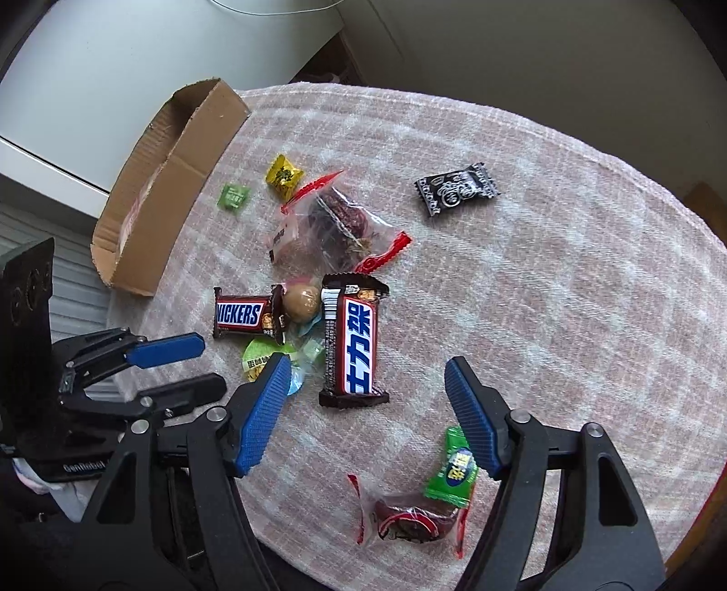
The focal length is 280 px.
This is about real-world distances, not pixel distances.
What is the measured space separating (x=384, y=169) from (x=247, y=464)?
19.3 centimetres

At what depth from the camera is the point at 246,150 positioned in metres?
0.250

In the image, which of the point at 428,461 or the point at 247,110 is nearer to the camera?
the point at 428,461

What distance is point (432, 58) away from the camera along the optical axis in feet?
1.563

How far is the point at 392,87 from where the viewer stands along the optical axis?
0.644 m

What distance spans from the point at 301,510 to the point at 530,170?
11.54 inches

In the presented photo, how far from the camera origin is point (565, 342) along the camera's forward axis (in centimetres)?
13.2

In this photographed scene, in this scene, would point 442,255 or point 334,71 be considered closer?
point 442,255

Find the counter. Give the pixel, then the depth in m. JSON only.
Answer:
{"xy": [568, 282], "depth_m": 0.137}

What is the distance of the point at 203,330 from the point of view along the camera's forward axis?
213 millimetres

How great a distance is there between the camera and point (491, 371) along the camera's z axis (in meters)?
0.144

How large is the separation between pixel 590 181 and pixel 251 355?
265 mm

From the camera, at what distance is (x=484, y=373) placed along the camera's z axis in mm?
145

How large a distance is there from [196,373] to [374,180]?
22.0 centimetres

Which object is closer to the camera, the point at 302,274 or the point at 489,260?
the point at 489,260

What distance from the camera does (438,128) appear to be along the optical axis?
0.184m

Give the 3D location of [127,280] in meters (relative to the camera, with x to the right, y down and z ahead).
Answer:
(-0.247, -0.008, 0.215)

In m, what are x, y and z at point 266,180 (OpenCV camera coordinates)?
(-0.088, -0.096, 0.226)
